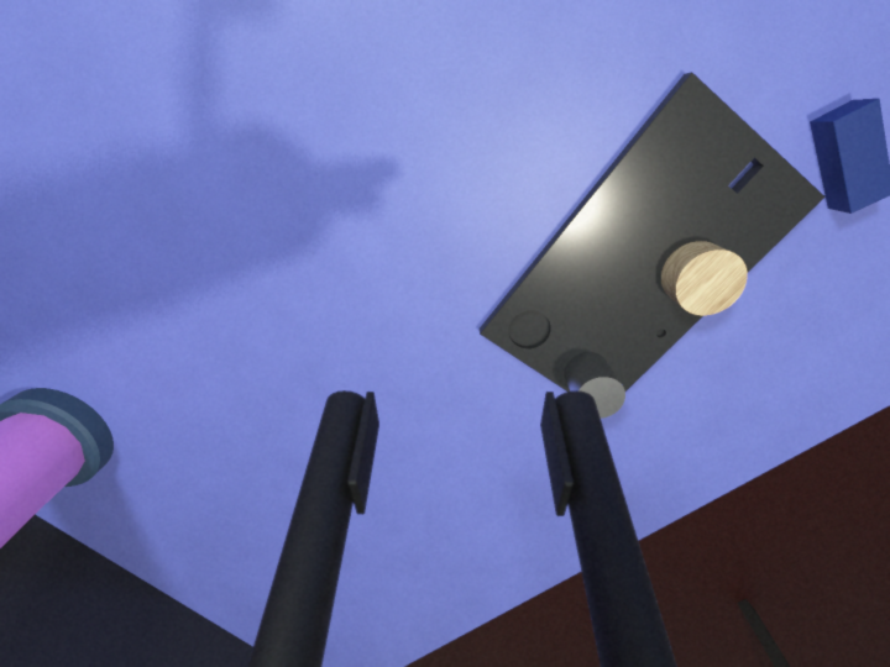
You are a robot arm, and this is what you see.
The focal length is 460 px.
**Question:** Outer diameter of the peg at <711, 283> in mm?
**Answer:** 44

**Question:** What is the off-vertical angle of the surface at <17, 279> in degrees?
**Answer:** 90

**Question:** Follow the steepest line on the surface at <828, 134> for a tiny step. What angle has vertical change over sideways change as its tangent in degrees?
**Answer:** 90

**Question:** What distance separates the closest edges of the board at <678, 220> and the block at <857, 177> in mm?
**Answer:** 6

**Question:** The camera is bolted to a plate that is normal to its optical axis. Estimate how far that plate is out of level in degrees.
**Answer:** 25

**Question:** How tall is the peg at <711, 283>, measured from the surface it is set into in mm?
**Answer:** 23

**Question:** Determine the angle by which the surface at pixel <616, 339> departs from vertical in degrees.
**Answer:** 90

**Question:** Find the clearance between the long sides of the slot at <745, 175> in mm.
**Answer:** 9

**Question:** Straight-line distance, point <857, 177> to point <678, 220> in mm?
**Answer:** 102

